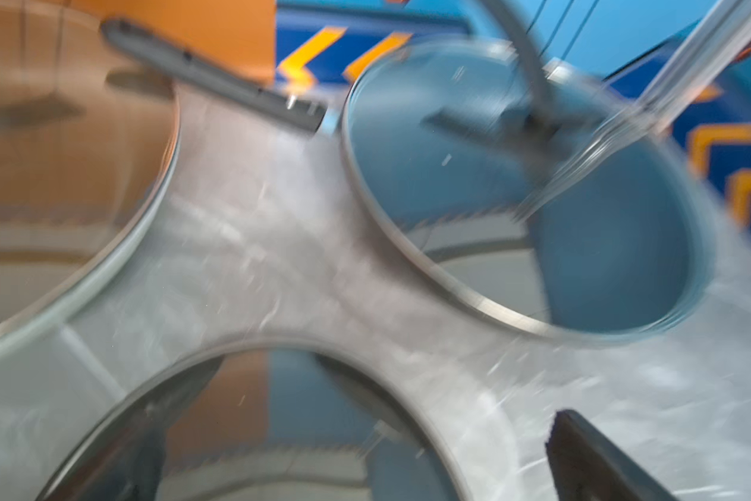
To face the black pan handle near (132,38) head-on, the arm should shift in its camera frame up.
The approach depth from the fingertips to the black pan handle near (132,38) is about 24.1 cm.
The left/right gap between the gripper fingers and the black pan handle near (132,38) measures 16.1 cm to the left.
